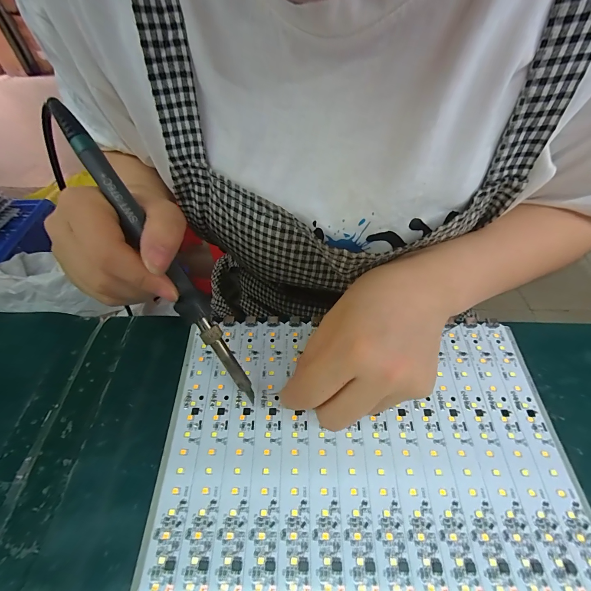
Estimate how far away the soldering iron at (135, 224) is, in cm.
17.3
